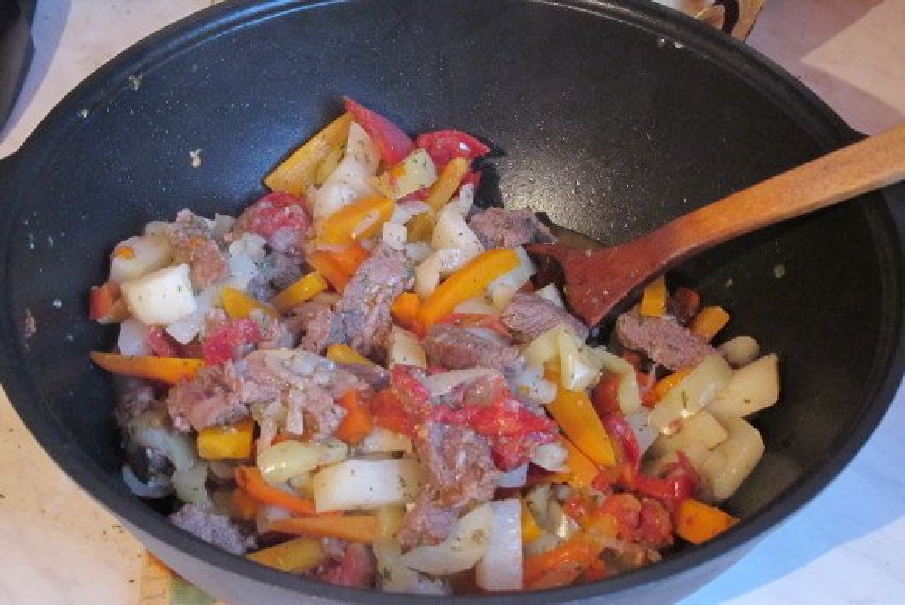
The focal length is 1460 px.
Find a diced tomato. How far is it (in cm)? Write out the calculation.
Pixel: (450, 146)
Endpoints: (415, 143), (489, 148)
Size in the image = sqrt((489 - 415)^2 + (148 - 143)^2) = 74 px
True size: about 3.0 cm
Distance from the camera = focal length * true size / size in the image = 1460 * 3.0 / 74 = 59.2 cm
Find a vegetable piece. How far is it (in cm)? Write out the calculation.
Pixel: (148, 366)
Endpoints: (92, 360), (199, 369)
Size in the image = sqrt((199 - 92)^2 + (369 - 360)^2) = 107 px
True size: about 3.9 cm
Distance from the camera = focal length * true size / size in the image = 1460 * 3.9 / 107 = 53.2 cm
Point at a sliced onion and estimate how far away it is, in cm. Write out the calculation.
Pixel: (456, 546)
Endpoints: (417, 570), (492, 521)
Size in the image = sqrt((492 - 417)^2 + (570 - 521)^2) = 90 px
True size: about 2.9 cm
Distance from the camera = focal length * true size / size in the image = 1460 * 2.9 / 90 = 47.0 cm
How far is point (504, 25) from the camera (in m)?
0.579
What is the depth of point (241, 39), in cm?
56.2
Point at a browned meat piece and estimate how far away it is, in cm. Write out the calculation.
Pixel: (373, 299)
Endpoints: (355, 349), (392, 249)
Size in the image = sqrt((392 - 355)^2 + (349 - 249)^2) = 107 px
True size: about 4.0 cm
Distance from the camera = focal length * true size / size in the image = 1460 * 4.0 / 107 = 54.6 cm
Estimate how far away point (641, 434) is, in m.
0.525
